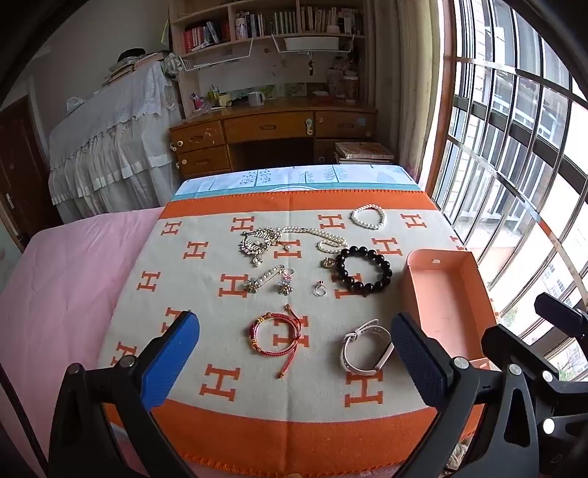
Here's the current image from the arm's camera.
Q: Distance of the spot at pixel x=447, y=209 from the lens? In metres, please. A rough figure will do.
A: About 0.91 metres
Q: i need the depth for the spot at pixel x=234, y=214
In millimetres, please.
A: About 472 millimetres
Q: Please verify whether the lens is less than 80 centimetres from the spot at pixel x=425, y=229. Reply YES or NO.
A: YES
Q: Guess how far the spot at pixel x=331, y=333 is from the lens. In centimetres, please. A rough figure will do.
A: About 28 centimetres
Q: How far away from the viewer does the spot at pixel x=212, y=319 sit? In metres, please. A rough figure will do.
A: About 0.30 metres
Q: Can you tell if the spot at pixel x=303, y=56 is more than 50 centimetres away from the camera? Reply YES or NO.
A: YES
